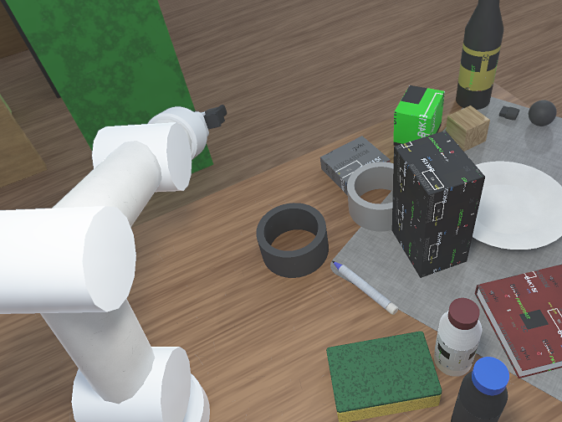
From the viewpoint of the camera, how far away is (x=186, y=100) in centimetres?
176.9

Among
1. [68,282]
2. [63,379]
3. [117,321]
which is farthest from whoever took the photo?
[63,379]

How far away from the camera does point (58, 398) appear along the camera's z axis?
0.625 metres

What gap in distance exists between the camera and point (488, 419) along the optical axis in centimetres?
45.5

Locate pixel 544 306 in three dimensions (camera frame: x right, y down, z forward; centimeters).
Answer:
(31.5, 11.5, 57.8)

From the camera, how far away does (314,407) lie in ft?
1.857

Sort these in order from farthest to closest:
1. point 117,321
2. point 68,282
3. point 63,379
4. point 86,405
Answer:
point 63,379 > point 86,405 > point 117,321 > point 68,282

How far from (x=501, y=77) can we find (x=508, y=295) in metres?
1.802

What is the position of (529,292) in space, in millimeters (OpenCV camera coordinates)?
(305, 100, 593)

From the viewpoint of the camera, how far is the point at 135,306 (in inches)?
27.48

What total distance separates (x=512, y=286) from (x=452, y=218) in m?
0.120

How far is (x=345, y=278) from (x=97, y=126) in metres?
1.292

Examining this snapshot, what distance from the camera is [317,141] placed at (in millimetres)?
2013

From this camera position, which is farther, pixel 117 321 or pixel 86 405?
pixel 86 405

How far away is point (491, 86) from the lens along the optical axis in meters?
0.840

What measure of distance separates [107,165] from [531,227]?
0.555 metres

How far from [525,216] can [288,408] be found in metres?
0.422

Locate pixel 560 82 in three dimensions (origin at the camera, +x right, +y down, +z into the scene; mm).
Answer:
(1181, -542, 2035)

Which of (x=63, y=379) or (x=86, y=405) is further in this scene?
(x=63, y=379)

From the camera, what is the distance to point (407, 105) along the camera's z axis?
78.8 centimetres

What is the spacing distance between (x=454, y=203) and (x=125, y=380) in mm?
390

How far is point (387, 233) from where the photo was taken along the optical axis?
2.343ft
